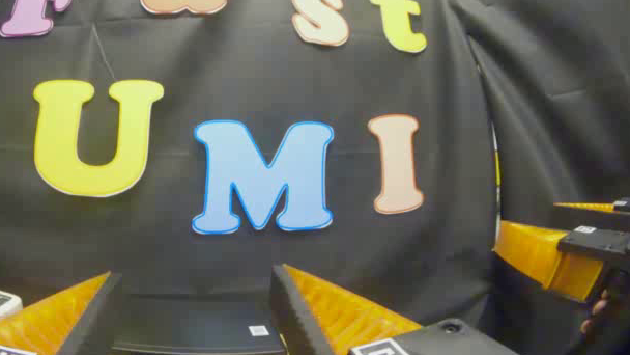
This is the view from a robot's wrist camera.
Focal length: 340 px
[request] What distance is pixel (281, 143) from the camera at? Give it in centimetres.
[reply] 83.1
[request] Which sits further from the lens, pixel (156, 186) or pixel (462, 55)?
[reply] pixel (462, 55)
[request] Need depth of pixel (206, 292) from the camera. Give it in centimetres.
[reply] 76.6
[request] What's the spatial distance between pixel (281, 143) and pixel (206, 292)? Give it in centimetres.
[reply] 46.6
